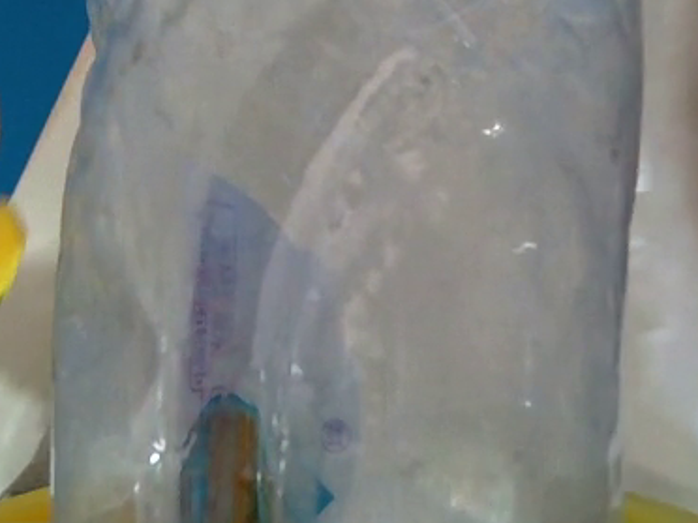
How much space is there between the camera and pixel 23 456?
0.757 m

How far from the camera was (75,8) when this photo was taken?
670 millimetres

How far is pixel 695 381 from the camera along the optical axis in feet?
1.397

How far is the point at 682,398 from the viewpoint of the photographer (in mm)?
427

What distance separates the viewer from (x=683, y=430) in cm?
42.2

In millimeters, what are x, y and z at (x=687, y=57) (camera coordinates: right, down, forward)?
(79, -48, 174)

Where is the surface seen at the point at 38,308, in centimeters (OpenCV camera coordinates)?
(-30.9, 4.6, 72.4)

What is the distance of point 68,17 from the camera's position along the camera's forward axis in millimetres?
667

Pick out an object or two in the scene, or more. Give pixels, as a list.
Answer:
- clear plastic bottle [351, 252]

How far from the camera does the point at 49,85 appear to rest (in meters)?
0.671

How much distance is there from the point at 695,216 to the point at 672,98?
3.0 centimetres

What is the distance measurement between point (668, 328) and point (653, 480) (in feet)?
0.289

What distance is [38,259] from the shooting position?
2.328 feet
